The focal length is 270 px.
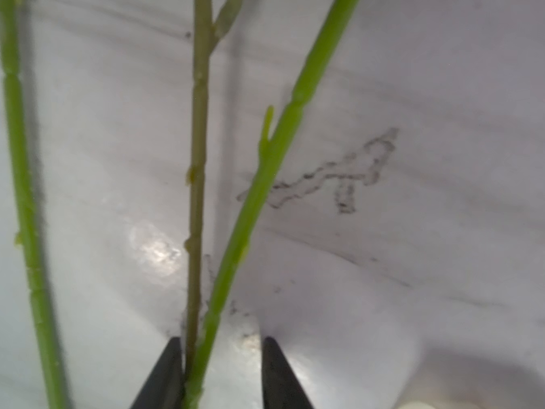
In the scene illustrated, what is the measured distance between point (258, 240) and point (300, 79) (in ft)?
0.152

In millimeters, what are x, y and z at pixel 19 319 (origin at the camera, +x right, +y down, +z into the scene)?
(-97, 41, 91)

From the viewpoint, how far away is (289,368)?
3.17 inches

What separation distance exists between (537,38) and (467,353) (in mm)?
87

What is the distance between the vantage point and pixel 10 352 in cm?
9.4

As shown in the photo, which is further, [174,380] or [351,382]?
[351,382]

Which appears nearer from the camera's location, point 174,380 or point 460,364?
point 174,380

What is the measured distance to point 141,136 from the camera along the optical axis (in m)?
0.078

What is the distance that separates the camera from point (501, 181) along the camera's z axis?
0.290 feet

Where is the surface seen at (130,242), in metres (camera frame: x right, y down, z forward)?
(-0.048, 0.012, 0.086)

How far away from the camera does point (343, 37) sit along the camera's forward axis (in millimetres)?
76

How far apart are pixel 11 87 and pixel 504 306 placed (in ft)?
0.537

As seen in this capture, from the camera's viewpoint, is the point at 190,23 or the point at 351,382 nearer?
the point at 190,23

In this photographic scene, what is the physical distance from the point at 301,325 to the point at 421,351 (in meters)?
0.040

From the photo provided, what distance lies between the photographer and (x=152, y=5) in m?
0.070

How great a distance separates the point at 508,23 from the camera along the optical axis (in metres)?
0.078

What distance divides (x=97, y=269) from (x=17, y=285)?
33 millimetres

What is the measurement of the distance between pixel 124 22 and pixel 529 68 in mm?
108

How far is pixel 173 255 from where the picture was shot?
0.289 feet

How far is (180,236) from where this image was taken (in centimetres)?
8.6

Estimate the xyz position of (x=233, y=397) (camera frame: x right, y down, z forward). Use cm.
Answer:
(-1.5, 6.8, 10.3)
